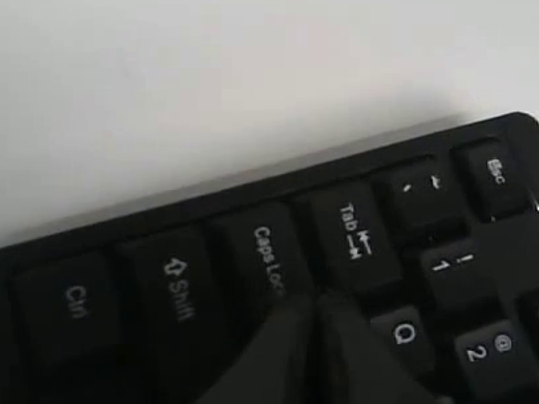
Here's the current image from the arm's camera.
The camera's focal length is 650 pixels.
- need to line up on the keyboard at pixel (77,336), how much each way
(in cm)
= left 4.4 / up 0.5
